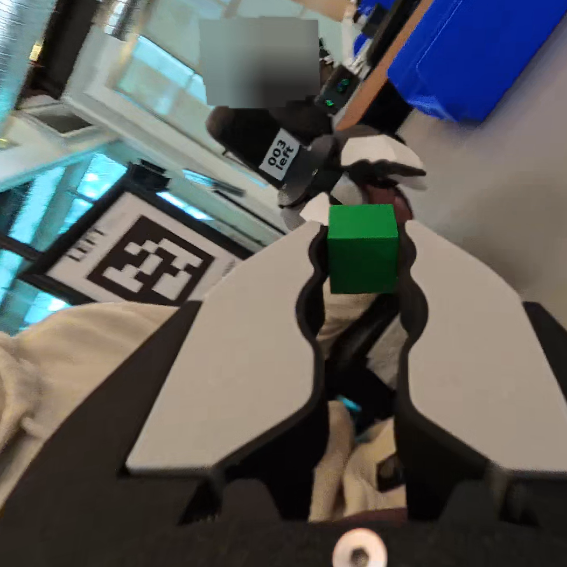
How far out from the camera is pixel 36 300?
15.094ft

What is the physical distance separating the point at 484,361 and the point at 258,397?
4.1 cm

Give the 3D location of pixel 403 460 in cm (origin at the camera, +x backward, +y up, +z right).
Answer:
(-7.7, -3.1, 2.2)

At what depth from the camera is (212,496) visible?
68 mm

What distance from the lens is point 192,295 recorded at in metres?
0.823

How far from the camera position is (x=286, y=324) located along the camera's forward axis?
0.294 feet

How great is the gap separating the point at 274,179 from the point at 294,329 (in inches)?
12.62

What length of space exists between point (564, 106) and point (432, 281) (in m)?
0.334

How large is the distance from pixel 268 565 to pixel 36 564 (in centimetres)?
2.9

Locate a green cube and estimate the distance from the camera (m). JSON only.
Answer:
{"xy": [362, 248], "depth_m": 0.118}

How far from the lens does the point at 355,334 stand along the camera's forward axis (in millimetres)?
564

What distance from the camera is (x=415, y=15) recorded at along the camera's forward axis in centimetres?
73.7

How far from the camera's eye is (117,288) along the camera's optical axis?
784 millimetres

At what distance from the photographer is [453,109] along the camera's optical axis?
1.457 feet

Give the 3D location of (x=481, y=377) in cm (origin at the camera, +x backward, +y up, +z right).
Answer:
(-7.2, -1.7, 3.5)
